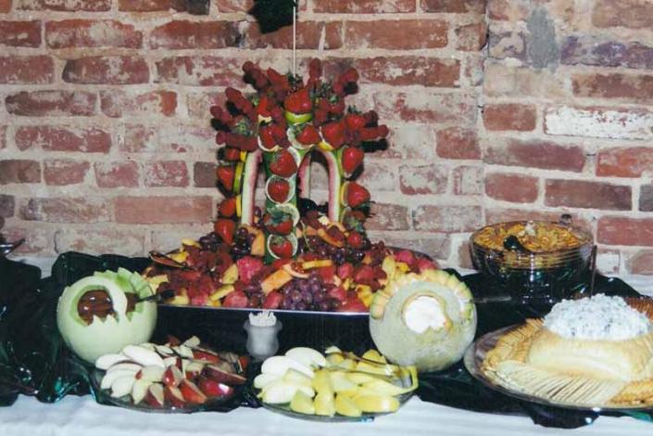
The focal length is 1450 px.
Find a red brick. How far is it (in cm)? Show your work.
Location: (426, 108)
Edges: (374, 104), (475, 110)
Size in the image = √((475 − 374)² + (110 − 104)²) = 101 px
True size ≈ 21.0 cm
Depth = focal length × true size ÷ size in the image = 1450 × 21.0 ÷ 101 = 301.5 cm
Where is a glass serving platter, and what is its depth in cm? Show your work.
Location: (146, 406)
Edges: (93, 390), (228, 401)
Size in the image = √((228 − 93)² + (401 − 390)²) = 135 px
True size ≈ 21.3 cm
Depth = focal length × true size ÷ size in the image = 1450 × 21.3 ÷ 135 = 228.8 cm
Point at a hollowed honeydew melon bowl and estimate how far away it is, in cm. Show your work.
Location: (111, 324)
Edges: (61, 334), (152, 294)
Size in the image = √((152 − 61)² + (334 − 294)²) = 99 px
True size ≈ 16.5 cm
Depth = focal length × true size ÷ size in the image = 1450 × 16.5 ÷ 99 = 241.7 cm
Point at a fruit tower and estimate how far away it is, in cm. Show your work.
Location: (289, 156)
Edges: (276, 258), (313, 59)
Size in the image = √((313 − 276)² + (258 − 59)²) = 202 px
True size ≈ 37.1 cm
Depth = focal length × true size ÷ size in the image = 1450 × 37.1 ÷ 202 = 266.3 cm
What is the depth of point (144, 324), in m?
2.455
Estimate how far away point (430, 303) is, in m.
2.369
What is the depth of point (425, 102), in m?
3.009
